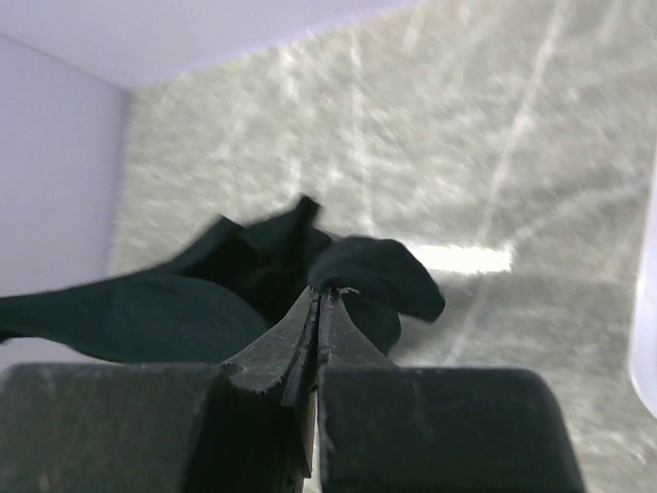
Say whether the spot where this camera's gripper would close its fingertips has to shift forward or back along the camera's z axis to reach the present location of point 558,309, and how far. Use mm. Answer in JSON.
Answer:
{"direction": "forward", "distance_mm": 189}

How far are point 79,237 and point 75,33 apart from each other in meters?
0.369

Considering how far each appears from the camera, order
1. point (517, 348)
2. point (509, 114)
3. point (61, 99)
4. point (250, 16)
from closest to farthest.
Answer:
point (517, 348) → point (509, 114) → point (250, 16) → point (61, 99)

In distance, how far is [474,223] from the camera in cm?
38.6

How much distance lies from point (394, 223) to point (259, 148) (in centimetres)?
24.7

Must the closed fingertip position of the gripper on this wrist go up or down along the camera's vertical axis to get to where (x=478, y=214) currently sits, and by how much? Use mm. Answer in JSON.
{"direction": "up", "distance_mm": 47}

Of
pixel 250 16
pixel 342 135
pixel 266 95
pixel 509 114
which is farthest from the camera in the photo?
pixel 266 95

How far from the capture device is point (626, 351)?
308 mm

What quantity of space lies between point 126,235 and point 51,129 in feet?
0.782

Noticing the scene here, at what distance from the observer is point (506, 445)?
0.098 feet

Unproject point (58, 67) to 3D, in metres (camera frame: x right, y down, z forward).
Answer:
(-0.522, -0.332, 0.748)

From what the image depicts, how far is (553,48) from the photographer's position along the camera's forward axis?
36.1 cm

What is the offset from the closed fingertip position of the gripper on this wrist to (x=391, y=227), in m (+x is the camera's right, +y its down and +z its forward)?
(0.065, -0.037, 0.289)

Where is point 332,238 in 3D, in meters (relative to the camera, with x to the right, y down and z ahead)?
(-0.005, -0.007, 0.482)

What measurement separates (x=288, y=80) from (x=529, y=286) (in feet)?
1.326

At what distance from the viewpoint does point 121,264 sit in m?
0.763

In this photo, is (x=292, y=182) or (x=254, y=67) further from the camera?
(x=254, y=67)

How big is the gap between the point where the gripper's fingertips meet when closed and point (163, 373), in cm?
11.6

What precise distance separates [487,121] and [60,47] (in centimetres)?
73.2

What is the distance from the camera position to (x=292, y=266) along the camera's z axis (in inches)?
19.86

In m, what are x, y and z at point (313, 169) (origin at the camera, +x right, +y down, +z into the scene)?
(-0.029, -0.094, 0.510)

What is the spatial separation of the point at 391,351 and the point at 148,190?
0.551 meters

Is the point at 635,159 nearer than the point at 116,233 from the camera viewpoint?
Yes

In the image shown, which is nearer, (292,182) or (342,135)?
(342,135)

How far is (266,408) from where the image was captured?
47 millimetres

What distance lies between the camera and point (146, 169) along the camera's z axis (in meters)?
0.747

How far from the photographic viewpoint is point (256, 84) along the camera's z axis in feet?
1.940
